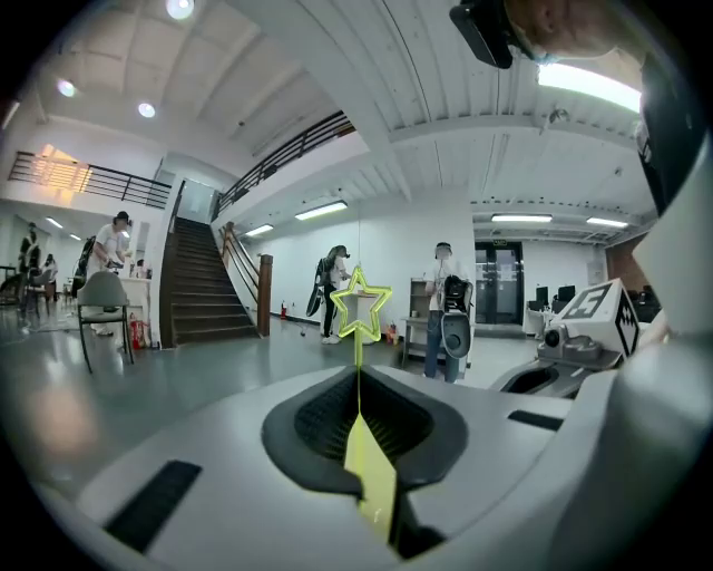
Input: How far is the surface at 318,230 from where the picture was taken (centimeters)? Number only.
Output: 354.9
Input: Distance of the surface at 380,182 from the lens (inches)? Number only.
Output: 97.4
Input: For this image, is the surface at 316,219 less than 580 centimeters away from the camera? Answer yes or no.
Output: yes
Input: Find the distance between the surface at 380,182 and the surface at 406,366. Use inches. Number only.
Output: 112.4
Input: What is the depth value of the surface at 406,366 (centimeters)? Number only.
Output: 215.8
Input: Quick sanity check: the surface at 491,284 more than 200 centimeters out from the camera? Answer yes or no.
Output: yes
